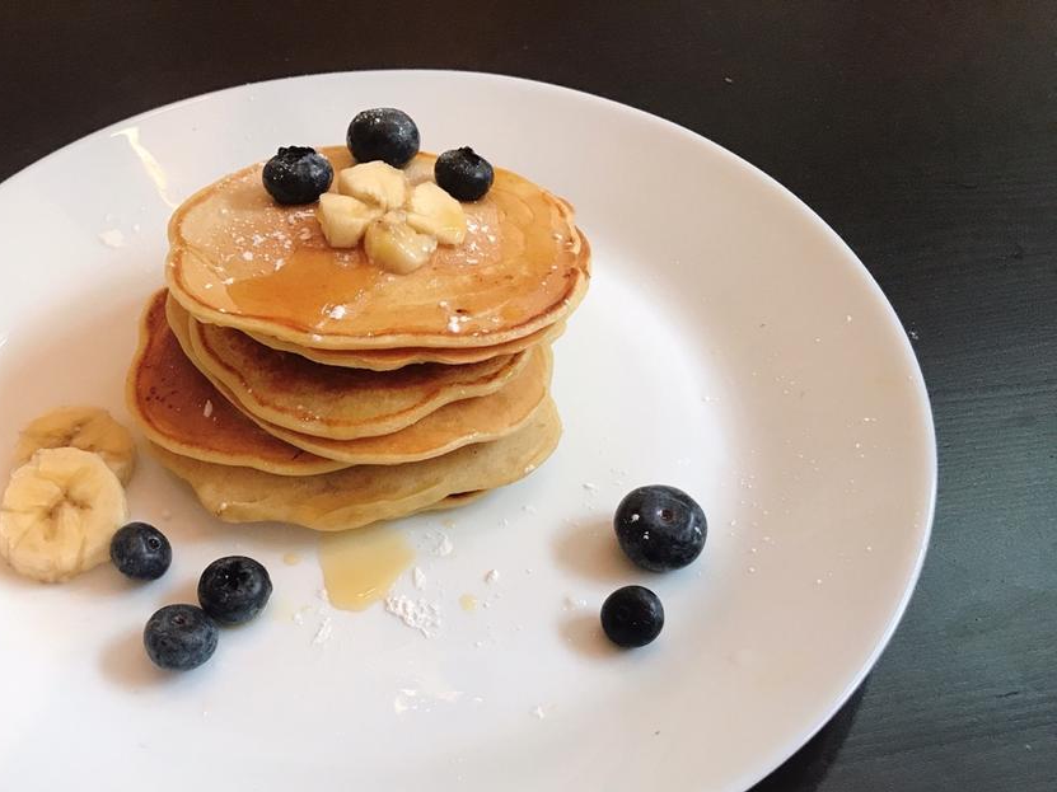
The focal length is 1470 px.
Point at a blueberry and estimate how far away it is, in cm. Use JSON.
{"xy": [660, 528], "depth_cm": 32.2}
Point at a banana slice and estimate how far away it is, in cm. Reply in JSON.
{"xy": [60, 514], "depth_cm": 33.2}
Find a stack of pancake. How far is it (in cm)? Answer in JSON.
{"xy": [354, 357], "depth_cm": 32.1}
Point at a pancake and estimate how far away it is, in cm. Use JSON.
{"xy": [359, 295], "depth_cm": 32.4}
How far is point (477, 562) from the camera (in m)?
0.335
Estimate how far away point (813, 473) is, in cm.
33.4
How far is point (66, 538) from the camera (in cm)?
32.8
